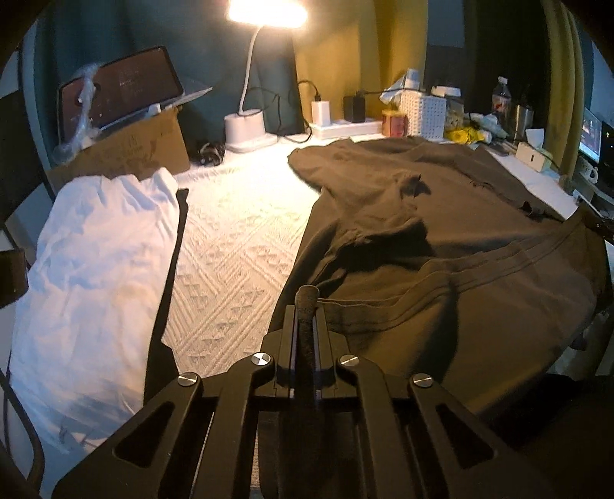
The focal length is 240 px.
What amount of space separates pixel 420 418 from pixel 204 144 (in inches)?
22.59

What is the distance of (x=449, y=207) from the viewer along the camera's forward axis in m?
0.26

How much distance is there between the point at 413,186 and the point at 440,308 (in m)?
0.20

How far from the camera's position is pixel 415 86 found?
1.334 ft

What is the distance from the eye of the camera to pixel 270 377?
0.226 feet

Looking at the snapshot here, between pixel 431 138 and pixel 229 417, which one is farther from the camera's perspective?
pixel 431 138

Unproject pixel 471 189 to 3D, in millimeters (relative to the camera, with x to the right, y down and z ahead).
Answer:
(258, -100, 290)

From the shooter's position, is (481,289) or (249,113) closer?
(481,289)

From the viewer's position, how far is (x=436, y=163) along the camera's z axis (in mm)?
353

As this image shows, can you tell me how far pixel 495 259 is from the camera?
188 millimetres

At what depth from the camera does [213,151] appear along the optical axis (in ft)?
1.30

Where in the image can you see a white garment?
[92, 269]

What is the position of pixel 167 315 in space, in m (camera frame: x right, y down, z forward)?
(-0.117, 0.052, 0.173)

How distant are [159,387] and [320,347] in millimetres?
133

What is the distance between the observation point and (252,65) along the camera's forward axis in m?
0.37

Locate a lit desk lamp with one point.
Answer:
[264,11]

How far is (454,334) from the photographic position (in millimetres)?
137

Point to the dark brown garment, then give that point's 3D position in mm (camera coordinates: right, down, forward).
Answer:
[441,215], at (165, -47, 247)

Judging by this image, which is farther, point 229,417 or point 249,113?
point 249,113

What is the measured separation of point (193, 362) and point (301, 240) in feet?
0.49
